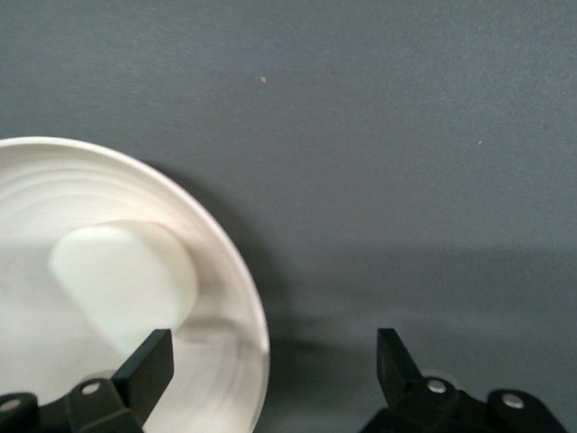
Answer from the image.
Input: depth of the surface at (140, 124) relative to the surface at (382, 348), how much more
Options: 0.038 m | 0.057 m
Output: 0.038 m
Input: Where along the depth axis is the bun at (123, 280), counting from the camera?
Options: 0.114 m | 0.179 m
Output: 0.179 m
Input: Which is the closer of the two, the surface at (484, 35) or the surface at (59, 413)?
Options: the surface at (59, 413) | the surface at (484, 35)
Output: the surface at (59, 413)
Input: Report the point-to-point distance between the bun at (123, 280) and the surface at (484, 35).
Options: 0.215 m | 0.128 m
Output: 0.215 m
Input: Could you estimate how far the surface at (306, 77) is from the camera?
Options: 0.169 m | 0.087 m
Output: 0.169 m
